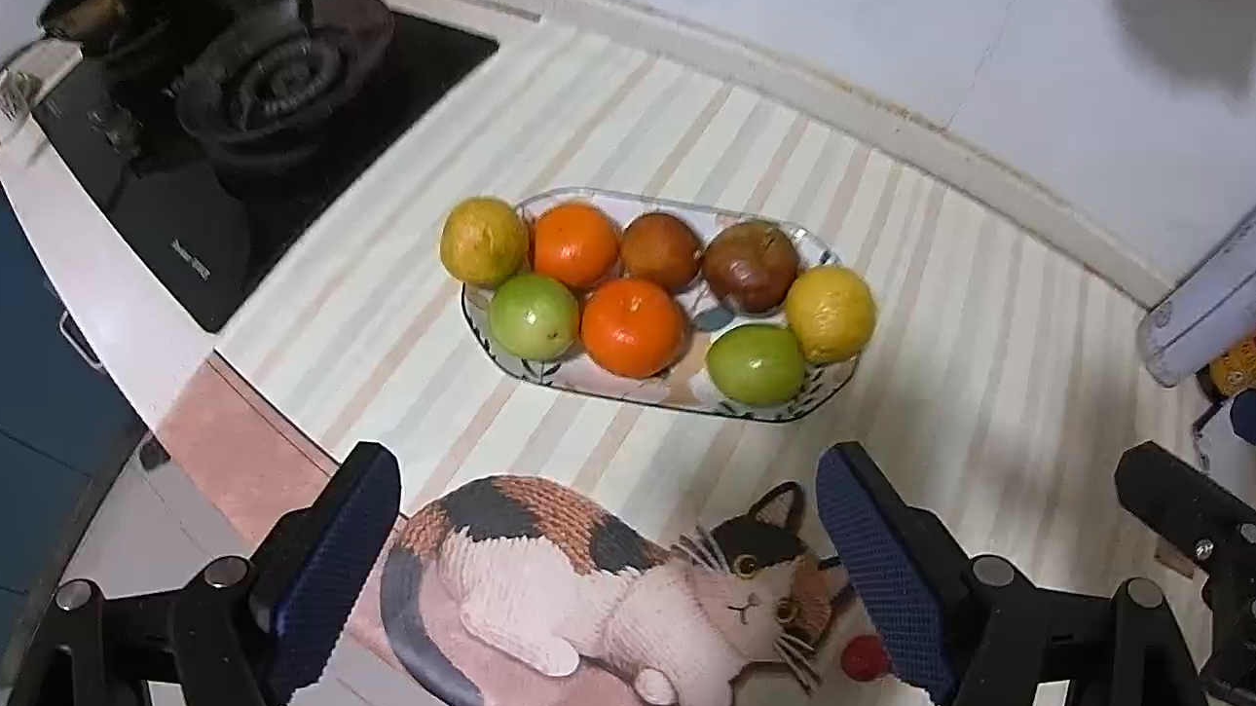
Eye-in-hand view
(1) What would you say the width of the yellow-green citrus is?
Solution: 5.5 cm
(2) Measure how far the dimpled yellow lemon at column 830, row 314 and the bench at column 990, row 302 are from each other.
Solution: 20.0 cm
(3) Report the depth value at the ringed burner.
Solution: 51.9 cm
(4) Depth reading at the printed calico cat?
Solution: 31.9 cm
